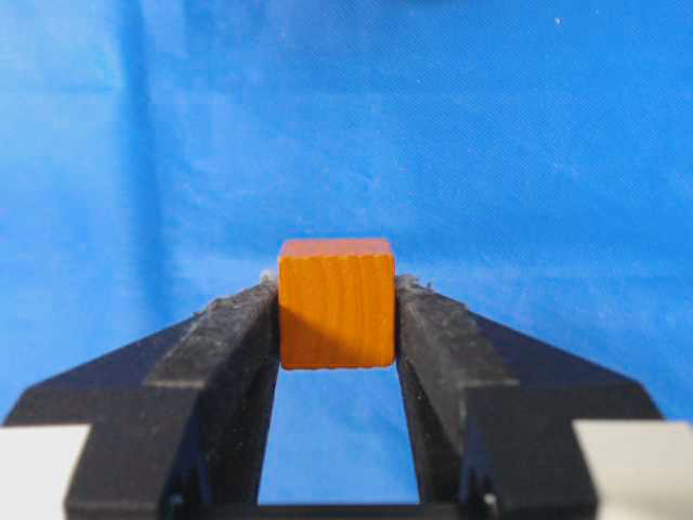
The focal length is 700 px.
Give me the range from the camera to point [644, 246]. 0.320m
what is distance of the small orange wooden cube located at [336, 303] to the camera 0.148m
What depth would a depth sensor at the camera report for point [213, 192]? 0.312m
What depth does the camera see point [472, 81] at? 0.310m
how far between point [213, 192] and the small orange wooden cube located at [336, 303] 0.178m
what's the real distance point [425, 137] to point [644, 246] 0.112m
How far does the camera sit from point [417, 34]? 0.308m
